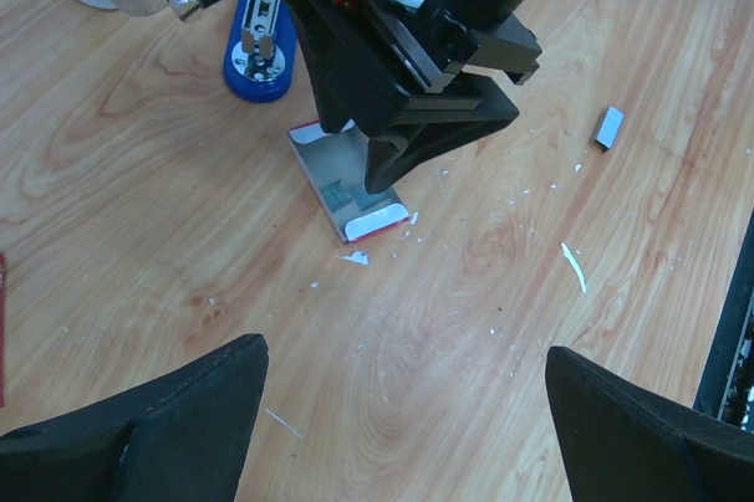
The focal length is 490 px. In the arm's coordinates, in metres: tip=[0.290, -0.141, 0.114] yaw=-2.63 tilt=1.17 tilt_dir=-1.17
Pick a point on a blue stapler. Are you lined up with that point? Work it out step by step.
Blue stapler: pixel (261, 47)
Going straight down, the gripper lands at: (354, 383)
Offset right in the image ≈ -0.062 m
Offset up in the image ≈ 0.168 m
Image right, in the arm's axes = (cos(yaw), sin(yaw)) = (cos(-2.63), sin(-2.63)) = (-0.872, -0.490)
Image up, in the arm's axes = (-sin(yaw), cos(yaw)) = (0.490, -0.872)
Move = offset right × image right + offset up × image up = -0.062 × (-0.872, -0.490) + 0.168 × (0.490, -0.872) = (0.136, -0.116) m
Goal = tip + move = (0.290, -0.141) + (0.136, -0.116) = (0.426, -0.257) m
Distance to move = √(0.136² + (-0.116)²) = 0.179 m
Lined up (within 0.02 m)? 0.179 ≥ 0.02, so no
